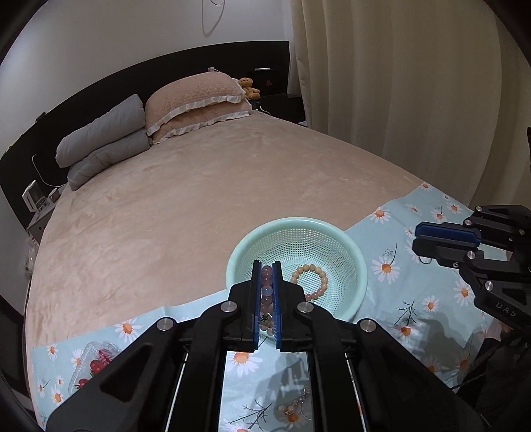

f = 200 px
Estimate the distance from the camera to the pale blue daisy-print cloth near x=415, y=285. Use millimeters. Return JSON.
{"estimate_mm": 298}
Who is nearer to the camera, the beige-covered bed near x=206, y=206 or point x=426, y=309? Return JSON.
{"estimate": "point x=426, y=309"}
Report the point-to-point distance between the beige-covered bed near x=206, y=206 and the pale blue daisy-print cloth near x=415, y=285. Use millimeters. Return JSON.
{"estimate_mm": 529}
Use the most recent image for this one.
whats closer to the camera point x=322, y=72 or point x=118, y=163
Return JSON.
{"estimate": "point x=118, y=163"}
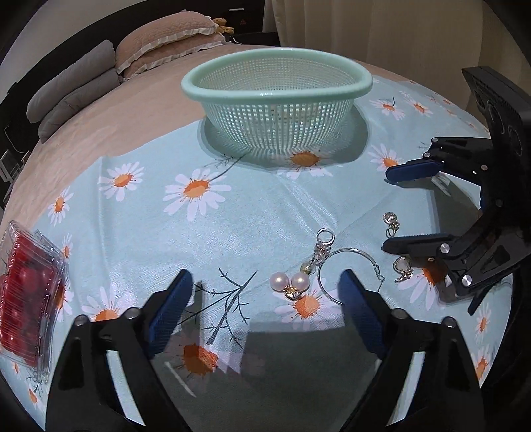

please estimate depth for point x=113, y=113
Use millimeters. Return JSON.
{"estimate_mm": 360}
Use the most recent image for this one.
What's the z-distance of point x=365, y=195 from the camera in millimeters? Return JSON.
{"estimate_mm": 160}
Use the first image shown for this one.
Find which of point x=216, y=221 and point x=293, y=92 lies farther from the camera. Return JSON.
{"estimate": "point x=293, y=92"}
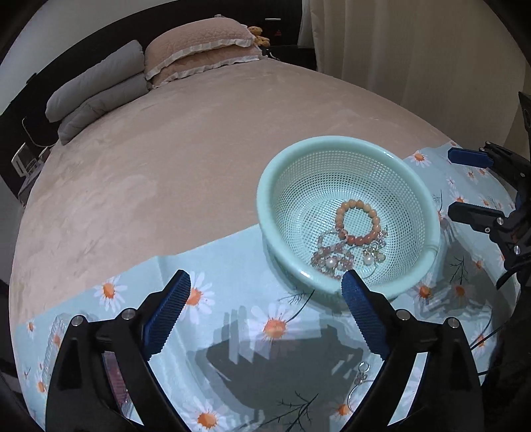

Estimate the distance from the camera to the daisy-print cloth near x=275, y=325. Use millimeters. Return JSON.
{"estimate_mm": 190}
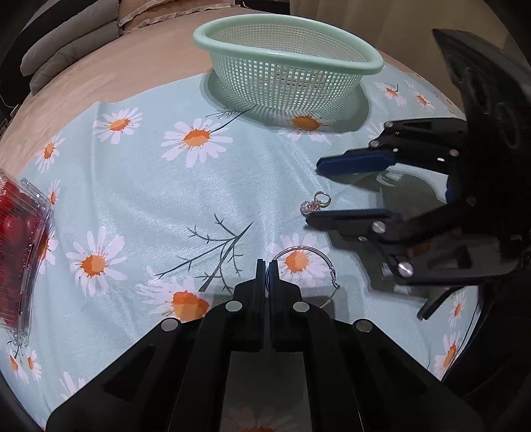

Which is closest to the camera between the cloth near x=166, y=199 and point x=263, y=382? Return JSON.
{"estimate": "point x=263, y=382"}
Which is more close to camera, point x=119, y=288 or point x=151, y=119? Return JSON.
{"estimate": "point x=119, y=288"}
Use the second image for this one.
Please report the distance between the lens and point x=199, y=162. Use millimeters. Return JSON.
{"estimate_mm": 192}
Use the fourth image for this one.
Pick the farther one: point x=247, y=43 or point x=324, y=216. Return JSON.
{"estimate": "point x=247, y=43"}
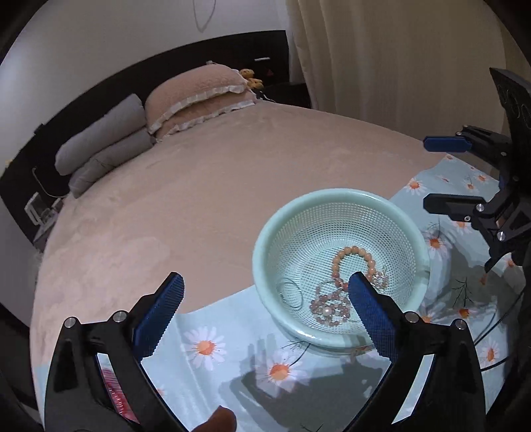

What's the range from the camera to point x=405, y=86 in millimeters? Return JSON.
{"estimate_mm": 742}
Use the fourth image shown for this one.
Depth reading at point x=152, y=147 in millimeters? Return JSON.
{"estimate_mm": 150}
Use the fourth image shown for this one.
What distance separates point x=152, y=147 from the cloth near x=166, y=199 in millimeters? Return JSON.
{"estimate_mm": 58}
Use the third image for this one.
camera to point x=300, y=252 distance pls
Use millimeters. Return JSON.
{"estimate_mm": 240}
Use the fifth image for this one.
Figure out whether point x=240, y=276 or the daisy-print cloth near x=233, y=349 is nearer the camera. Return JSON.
{"estimate": "daisy-print cloth near x=233, y=349"}
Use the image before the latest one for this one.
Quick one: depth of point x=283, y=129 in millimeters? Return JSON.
{"estimate_mm": 174}
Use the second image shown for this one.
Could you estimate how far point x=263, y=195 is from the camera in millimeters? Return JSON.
{"estimate_mm": 163}
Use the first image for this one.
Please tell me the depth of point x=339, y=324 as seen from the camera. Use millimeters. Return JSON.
{"estimate_mm": 71}
